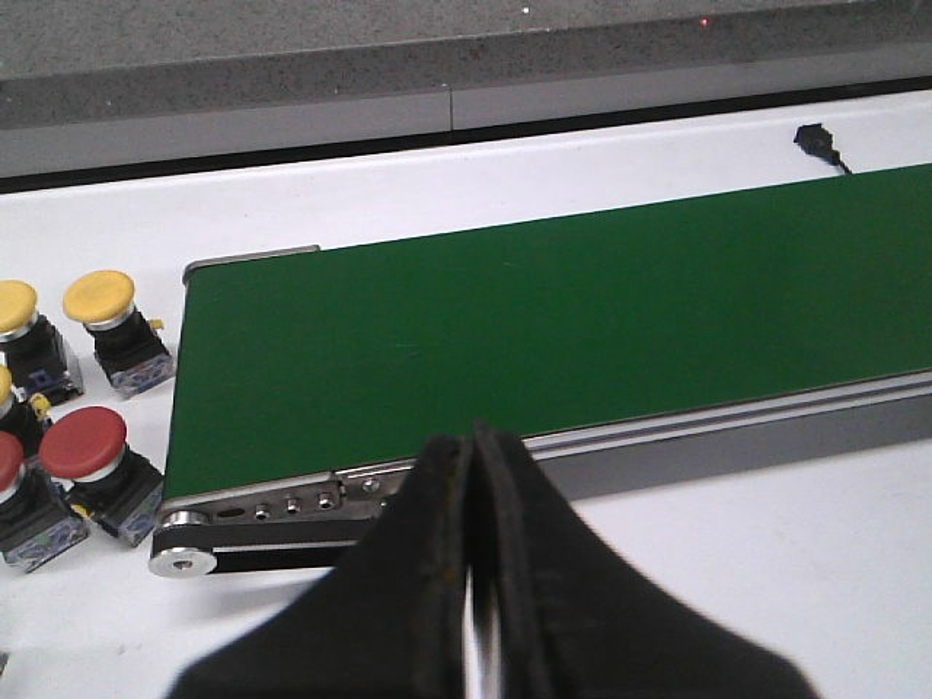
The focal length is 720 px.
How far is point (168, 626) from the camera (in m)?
0.355
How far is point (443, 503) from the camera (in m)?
0.089
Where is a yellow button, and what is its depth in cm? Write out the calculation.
Position in the image: (98, 297)
Edge pixels: (64, 297), (133, 297)
Size in pixels = 133 − 64 = 69 px
Physical size ≈ 3.6 cm
Distance = focal length × physical size ÷ size in pixels = 720 × 3.6 ÷ 69 = 37.6 cm
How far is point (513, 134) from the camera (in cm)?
61.8
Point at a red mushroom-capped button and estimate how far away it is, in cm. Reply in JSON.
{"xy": [85, 440], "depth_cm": 33.7}
